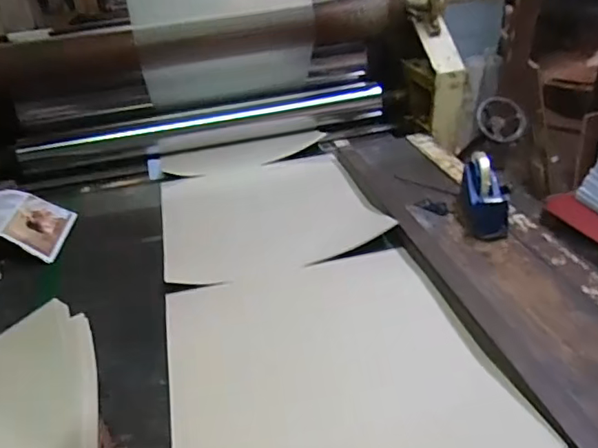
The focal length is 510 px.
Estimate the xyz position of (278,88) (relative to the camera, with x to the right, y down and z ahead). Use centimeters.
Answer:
(-5.9, -38.4, 144.6)

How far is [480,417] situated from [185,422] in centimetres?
38.3

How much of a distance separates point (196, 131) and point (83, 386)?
111.1cm

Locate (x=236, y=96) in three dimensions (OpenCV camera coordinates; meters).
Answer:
(-0.180, -0.365, 1.457)

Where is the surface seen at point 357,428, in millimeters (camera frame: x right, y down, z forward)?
(80, 286, 727)

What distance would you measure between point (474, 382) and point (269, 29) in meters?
0.998

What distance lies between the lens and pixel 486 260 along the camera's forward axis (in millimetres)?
939

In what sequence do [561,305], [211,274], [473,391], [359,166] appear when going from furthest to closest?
[359,166] → [211,274] → [561,305] → [473,391]

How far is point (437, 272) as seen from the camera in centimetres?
85.3

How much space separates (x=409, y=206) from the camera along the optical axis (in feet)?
3.618

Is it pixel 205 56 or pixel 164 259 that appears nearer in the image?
pixel 164 259

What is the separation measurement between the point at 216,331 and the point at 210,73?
81.7 cm

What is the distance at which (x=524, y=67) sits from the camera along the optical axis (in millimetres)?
2371

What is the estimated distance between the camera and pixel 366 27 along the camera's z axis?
1.318 m

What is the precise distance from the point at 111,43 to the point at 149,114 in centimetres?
22.1

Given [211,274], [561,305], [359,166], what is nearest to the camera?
[561,305]

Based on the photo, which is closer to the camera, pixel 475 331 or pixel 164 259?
pixel 475 331

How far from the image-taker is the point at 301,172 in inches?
50.41

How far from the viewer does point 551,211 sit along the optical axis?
2435 millimetres

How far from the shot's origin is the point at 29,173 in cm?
136.2

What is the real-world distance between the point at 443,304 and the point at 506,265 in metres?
0.167

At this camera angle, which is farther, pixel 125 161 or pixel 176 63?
pixel 125 161

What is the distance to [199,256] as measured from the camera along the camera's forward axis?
1.015 meters
